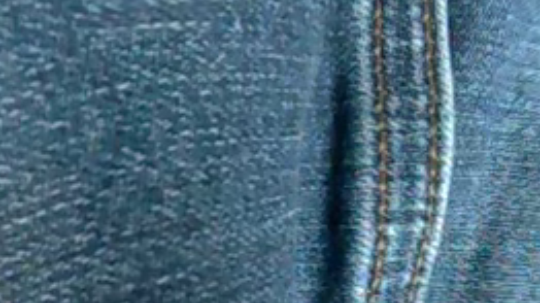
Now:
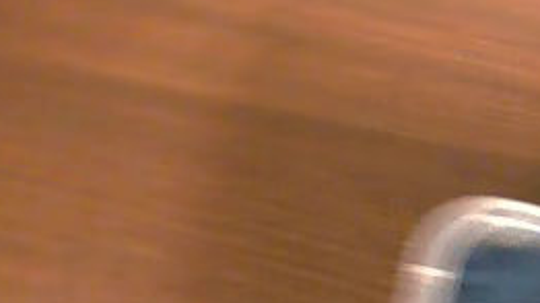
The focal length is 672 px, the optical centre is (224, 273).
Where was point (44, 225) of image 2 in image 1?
out of view
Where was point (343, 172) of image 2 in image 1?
out of view
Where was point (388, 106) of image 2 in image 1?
out of view
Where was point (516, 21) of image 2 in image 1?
out of view
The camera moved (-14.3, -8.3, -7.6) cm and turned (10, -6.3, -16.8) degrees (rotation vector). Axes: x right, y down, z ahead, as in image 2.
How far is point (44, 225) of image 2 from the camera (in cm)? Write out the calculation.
In image 1: out of view, so can't triangulate
Estimated depth ≈ 38.9 cm
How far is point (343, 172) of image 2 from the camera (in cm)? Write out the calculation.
In image 1: out of view, so can't triangulate
Estimated depth ≈ 38.0 cm
